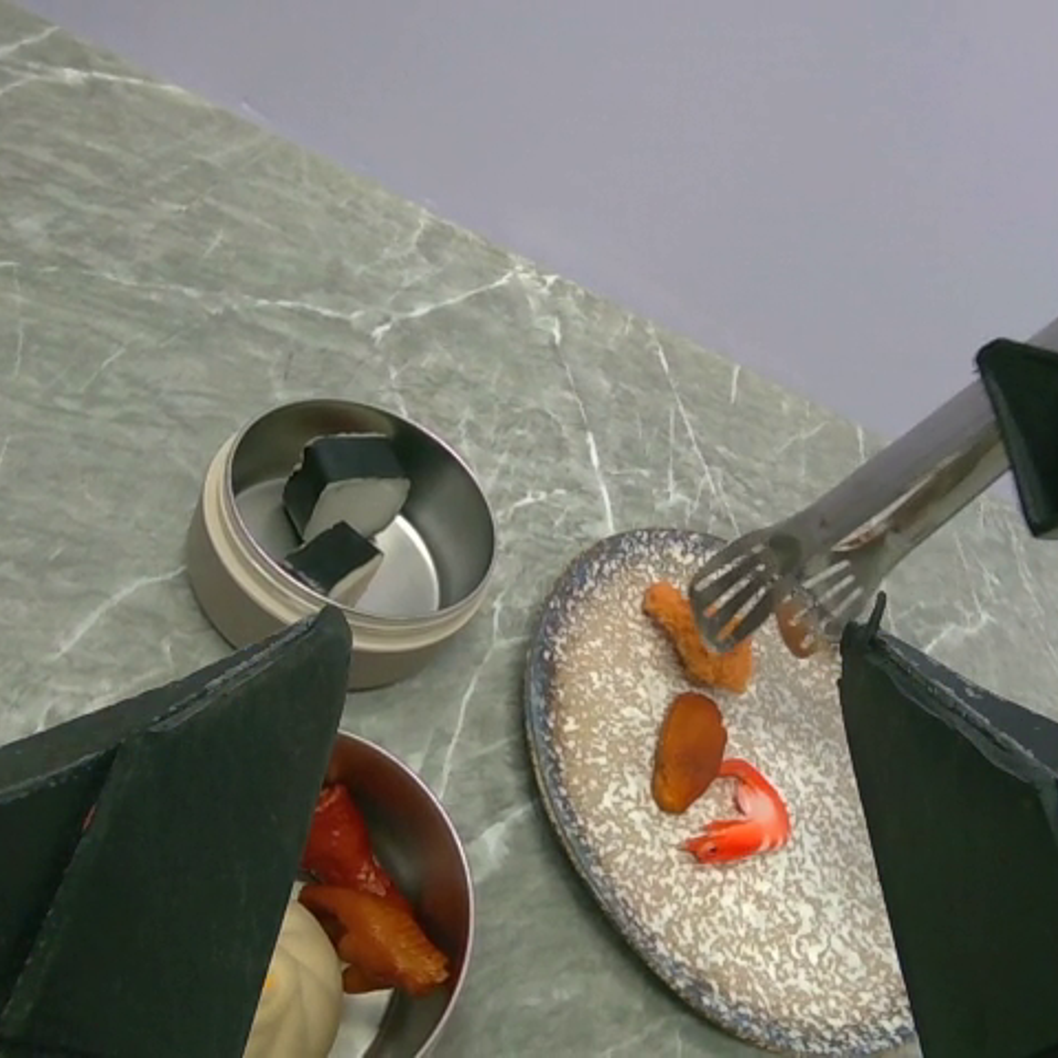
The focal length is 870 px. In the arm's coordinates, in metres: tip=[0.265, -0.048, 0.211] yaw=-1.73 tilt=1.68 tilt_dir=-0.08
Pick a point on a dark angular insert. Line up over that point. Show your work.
Dark angular insert: at (342, 497)
Where the gripper would land: (247, 983)
Error right in the image: about -0.031 m, ignoring height (the point only appears right of the landing spot because of the viewpoint)
Error up in the image: about 0.166 m
Image right, in the arm's axes = (cos(yaw), sin(yaw)) = (cos(-1.73), sin(-1.73)) = (-0.159, -0.987)
Image up, in the arm's axes = (-sin(yaw), cos(yaw)) = (0.987, -0.159)
Move = error right * image right + error up * image up = -0.031 * (-0.159, -0.987) + 0.166 * (0.987, -0.159) = (0.169, 0.004) m
Goal = tip + move = (0.265, -0.048) + (0.169, 0.004) = (0.434, -0.044) m
Length of the move = sqrt(0.169^2 + 0.004^2) = 0.169 m
Already lined up (within 0.02 m)? 0.169 >= 0.02, so no
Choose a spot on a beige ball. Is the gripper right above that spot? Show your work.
Beige ball: at (303, 992)
Where the gripper would land: (247, 983)
Error right in the image: about 0.007 m
Error up in the image: about -0.013 m
Image right, in the arm's axes = (cos(yaw), sin(yaw)) = (cos(-1.73), sin(-1.73)) = (-0.159, -0.987)
Image up, in the arm's axes = (-sin(yaw), cos(yaw)) = (0.987, -0.159)
Move = error right * image right + error up * image up = 0.007 * (-0.159, -0.987) + (-0.013) * (0.987, -0.159) = (-0.014, -0.005) m
Goal = tip + move = (0.265, -0.048) + (-0.014, -0.005) = (0.251, -0.053) m
Length of the move = sqrt((-0.014)^2 + (-0.005)^2) = 0.015 m
Lined up (within 0.02 m)? 0.015 < 0.02, so yes
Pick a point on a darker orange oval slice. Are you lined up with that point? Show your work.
Darker orange oval slice: at (688, 750)
Where the gripper would land: (247, 983)
Error right in the image: about 0.156 m
Error up in the image: about 0.128 m
Image right, in the arm's axes = (cos(yaw), sin(yaw)) = (cos(-1.73), sin(-1.73)) = (-0.159, -0.987)
Image up, in the arm's axes = (-sin(yaw), cos(yaw)) = (0.987, -0.159)
Move = error right * image right + error up * image up = 0.156 * (-0.159, -0.987) + 0.128 * (0.987, -0.159) = (0.102, -0.174) m
Goal = tip + move = (0.265, -0.048) + (0.102, -0.174) = (0.367, -0.222) m
Length of the move = sqrt(0.102^2 + (-0.174)^2) = 0.202 m
Lined up (within 0.02 m)? 0.202 >= 0.02, so no
